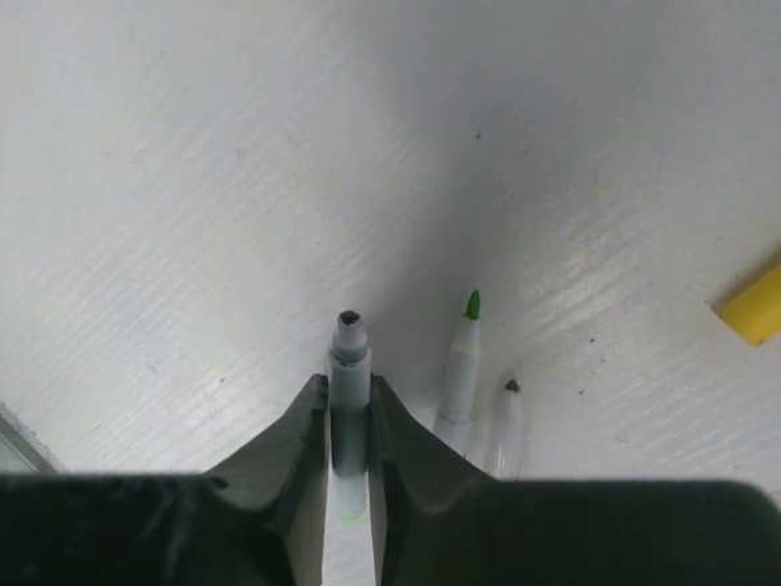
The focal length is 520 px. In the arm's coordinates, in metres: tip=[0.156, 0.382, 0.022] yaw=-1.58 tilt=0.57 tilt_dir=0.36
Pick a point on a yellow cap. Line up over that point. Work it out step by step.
Yellow cap: pixel (752, 314)
Going straight down, the gripper lands at: (349, 387)
Error right in the image ~ 0.094 m
Error up in the image ~ 0.031 m
Image right, in the arm's axes = (cos(yaw), sin(yaw)) = (cos(-1.58), sin(-1.58)) = (-0.009, -1.000)
Image up, in the arm's axes = (-sin(yaw), cos(yaw)) = (1.000, -0.009)
Move = error right * image right + error up * image up = 0.094 * (-0.009, -1.000) + 0.031 * (1.000, -0.009) = (0.030, -0.094) m
New position = tip + move = (0.156, 0.382) + (0.030, -0.094) = (0.186, 0.288) m
Distance to move = sqrt(0.030**2 + (-0.094)**2) = 0.099 m
Lined up to begin with (within 0.02 m)? 0.099 >= 0.02, so no
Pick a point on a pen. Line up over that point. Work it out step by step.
Pen: pixel (350, 352)
Going straight down, the gripper lands at: (349, 387)
Error right in the image ~ 0.007 m
Error up in the image ~ 0.022 m
Image right, in the arm's axes = (cos(yaw), sin(yaw)) = (cos(-1.58), sin(-1.58)) = (-0.009, -1.000)
Image up, in the arm's axes = (-sin(yaw), cos(yaw)) = (1.000, -0.009)
Move = error right * image right + error up * image up = 0.007 * (-0.009, -1.000) + 0.022 * (1.000, -0.009) = (0.022, -0.007) m
New position = tip + move = (0.156, 0.382) + (0.022, -0.007) = (0.178, 0.375) m
Distance to move = sqrt(0.022**2 + (-0.007)**2) = 0.023 m
Lined up to begin with (within 0.02 m)? 0.023 >= 0.02, so no
